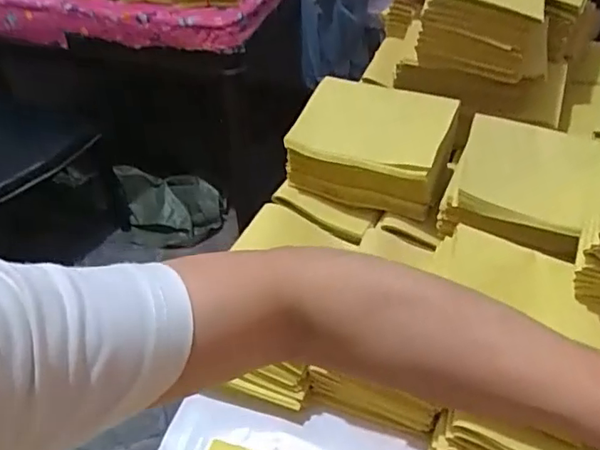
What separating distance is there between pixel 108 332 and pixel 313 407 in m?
0.369

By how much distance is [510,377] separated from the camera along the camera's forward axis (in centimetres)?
25.4

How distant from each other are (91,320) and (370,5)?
205.6 centimetres

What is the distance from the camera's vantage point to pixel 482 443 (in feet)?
1.498

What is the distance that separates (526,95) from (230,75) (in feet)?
3.800

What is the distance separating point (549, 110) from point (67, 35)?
1455 millimetres

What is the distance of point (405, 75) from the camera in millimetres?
686

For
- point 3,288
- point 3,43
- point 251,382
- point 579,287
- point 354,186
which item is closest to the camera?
point 3,288

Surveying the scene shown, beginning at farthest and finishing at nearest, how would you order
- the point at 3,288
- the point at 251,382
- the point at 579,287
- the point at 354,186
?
1. the point at 354,186
2. the point at 251,382
3. the point at 579,287
4. the point at 3,288

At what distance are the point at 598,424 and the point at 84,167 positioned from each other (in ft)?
7.190

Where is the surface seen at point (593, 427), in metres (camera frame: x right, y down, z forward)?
(0.124, 0.085, 0.238)

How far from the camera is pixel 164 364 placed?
236 mm

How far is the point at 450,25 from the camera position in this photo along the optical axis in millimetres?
607

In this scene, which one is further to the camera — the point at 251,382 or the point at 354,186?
the point at 354,186

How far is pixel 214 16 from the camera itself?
1.492 m

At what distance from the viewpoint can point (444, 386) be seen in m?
0.270

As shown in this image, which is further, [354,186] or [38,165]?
[38,165]

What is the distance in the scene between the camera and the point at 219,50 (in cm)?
155.5

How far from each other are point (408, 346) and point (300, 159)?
1.314ft

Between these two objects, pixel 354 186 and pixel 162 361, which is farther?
pixel 354 186

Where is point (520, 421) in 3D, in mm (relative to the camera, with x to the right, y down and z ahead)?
(103, 92, 265)

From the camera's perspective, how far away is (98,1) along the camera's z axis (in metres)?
1.553

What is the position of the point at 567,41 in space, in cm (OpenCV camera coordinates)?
(35.7, -24.5, 75.5)
